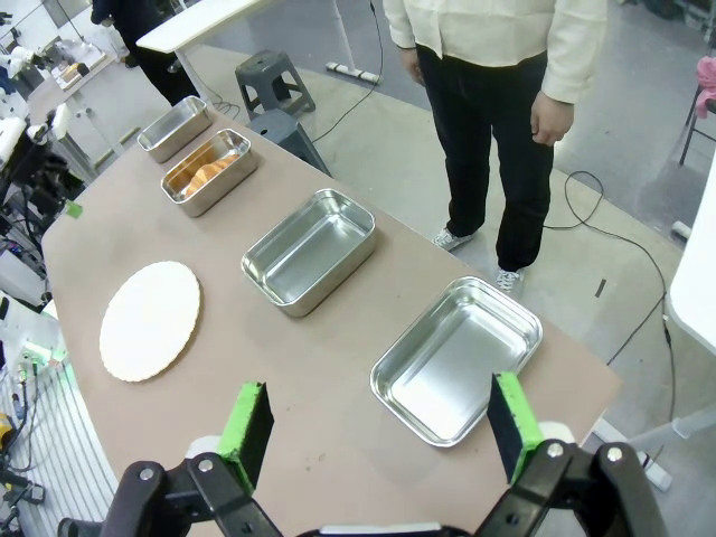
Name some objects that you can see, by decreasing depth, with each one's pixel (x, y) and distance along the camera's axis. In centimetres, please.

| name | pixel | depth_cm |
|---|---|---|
| white table | [350, 69] | 246.7 |
| gray plastic stool | [263, 71] | 199.5 |
| white table | [48, 95] | 163.2 |
| gray plastic stool | [280, 128] | 159.6 |
| white table | [196, 24] | 129.3 |
| shallow metal tray | [166, 137] | 83.4 |
| shallow metal tray | [225, 142] | 79.4 |
| white table | [78, 479] | 64.0 |
| round white plate | [151, 318] | 62.2 |
| shallow metal tray | [310, 253] | 61.2 |
| shallow metal tray | [435, 378] | 47.3 |
| white table | [691, 295] | 42.6 |

